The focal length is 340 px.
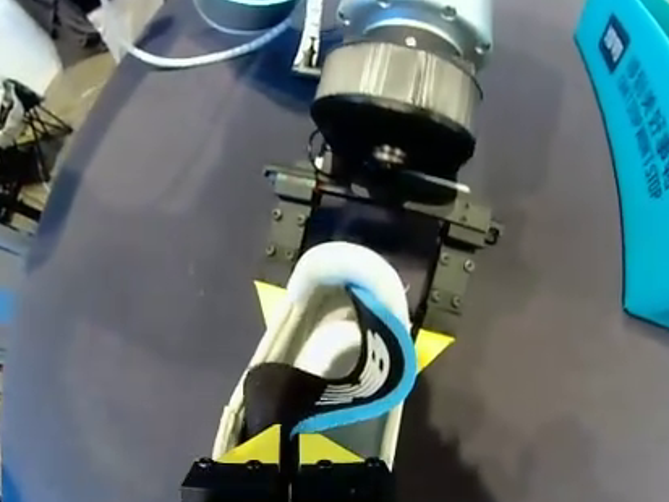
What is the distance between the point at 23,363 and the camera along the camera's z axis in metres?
0.263

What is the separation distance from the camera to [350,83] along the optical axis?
110 mm

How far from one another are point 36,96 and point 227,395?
2.123 m

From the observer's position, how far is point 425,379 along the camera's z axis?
0.705 feet

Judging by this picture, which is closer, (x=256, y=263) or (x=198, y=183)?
(x=256, y=263)

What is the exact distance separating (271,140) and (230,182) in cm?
5.3

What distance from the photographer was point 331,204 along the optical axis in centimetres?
26.3

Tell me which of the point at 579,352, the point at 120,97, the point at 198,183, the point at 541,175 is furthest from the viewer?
the point at 120,97

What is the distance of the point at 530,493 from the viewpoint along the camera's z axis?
174 mm

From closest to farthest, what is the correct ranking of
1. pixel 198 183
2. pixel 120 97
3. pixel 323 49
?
pixel 198 183 → pixel 323 49 → pixel 120 97

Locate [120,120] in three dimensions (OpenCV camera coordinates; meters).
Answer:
(-0.256, -0.175, 0.344)

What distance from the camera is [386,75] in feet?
0.343

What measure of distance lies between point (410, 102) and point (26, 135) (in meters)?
2.617

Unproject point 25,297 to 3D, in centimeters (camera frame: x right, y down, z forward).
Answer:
(-37.8, 4.1, 28.9)

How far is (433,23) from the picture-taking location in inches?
5.95

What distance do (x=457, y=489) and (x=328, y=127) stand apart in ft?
0.782

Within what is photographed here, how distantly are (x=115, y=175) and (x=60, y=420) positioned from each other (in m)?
0.275

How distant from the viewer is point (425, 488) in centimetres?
18.9

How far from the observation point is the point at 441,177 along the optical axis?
0.167 m

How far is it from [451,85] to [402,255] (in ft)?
0.497

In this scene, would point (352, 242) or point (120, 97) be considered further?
point (120, 97)

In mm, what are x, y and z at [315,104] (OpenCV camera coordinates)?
(-6, -57, 124)

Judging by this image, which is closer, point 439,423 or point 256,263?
point 439,423
